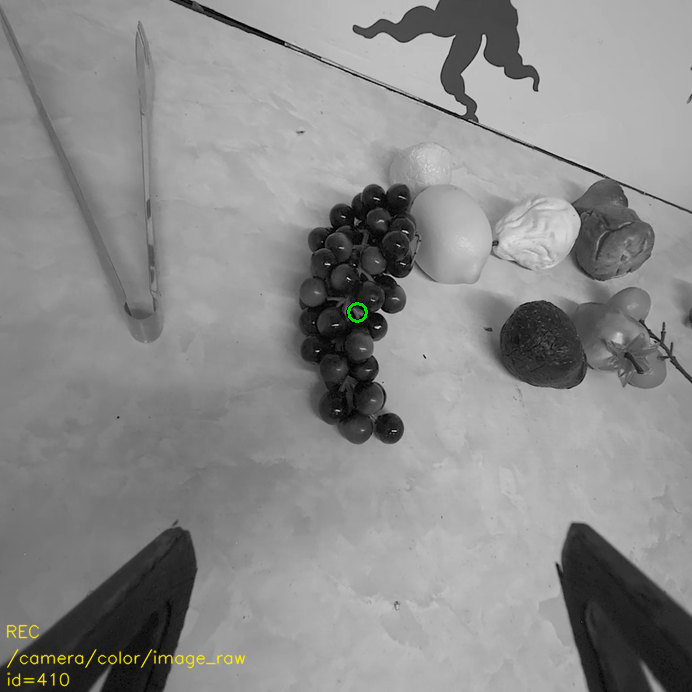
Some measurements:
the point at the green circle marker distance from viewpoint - 9.9 in.
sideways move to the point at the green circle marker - 0.3 in left.
